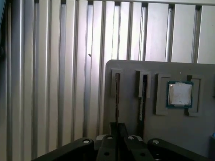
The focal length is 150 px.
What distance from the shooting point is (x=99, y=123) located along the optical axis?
220mm

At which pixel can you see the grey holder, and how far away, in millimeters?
[130,66], 209 millimeters

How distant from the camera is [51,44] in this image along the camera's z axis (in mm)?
215

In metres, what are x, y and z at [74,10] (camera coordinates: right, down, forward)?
(-0.048, -0.103, 0.213)

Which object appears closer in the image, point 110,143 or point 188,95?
point 110,143

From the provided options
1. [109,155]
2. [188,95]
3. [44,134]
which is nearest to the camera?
[109,155]

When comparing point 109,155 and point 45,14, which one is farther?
point 45,14

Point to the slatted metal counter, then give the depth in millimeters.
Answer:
[54,84], 217 millimeters

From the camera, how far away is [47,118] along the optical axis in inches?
8.65

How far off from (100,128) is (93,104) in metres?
0.038

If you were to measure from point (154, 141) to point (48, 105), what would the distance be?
16.7 cm

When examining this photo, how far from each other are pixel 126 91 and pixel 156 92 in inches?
1.70

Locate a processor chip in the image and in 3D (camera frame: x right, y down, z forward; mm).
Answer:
(180,94), at (100, 19, 199)

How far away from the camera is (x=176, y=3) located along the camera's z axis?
0.213 m

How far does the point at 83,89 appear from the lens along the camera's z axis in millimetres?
217

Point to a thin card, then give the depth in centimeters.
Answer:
(116, 102), 19.7 centimeters

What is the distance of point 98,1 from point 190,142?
9.82 inches

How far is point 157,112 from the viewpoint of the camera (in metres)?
0.203

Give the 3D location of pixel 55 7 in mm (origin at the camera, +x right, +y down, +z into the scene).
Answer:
(-77, -107, 212)

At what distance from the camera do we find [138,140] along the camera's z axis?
111 millimetres

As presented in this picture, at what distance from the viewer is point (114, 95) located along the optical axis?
0.683 feet
